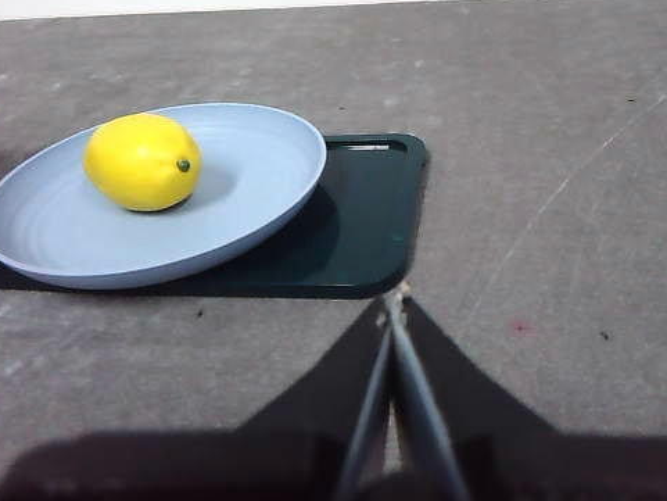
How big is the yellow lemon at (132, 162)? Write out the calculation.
Physical size ≈ 6.6 cm
Edges: (83, 162), (200, 162)
Size in the image = 200 - 83 = 117 px
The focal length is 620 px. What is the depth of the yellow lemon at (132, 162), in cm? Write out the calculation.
Depth = focal length · physical size / size in the image = 620 · 6.6 / 117 = 35.0 cm
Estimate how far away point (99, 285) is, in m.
0.307
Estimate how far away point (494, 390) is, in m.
0.090
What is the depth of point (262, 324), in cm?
30.6
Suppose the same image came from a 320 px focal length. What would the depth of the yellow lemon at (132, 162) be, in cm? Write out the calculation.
Depth = focal length · physical size / size in the image = 320 · 6.6 / 117 = 18.1 cm
